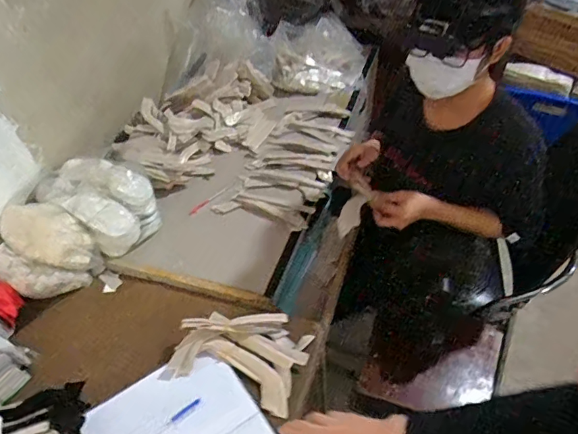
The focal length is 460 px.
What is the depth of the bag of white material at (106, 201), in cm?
101.7
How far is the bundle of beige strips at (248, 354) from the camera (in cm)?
79.8
